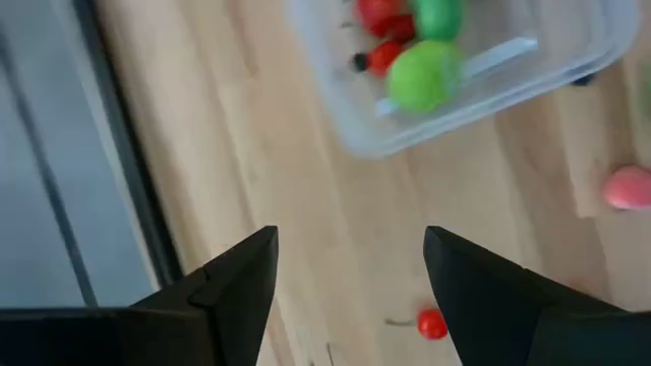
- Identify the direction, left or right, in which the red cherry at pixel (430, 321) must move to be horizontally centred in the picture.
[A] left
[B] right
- A
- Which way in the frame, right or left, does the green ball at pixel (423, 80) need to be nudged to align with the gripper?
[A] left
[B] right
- A
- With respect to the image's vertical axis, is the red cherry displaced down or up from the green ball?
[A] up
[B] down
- B
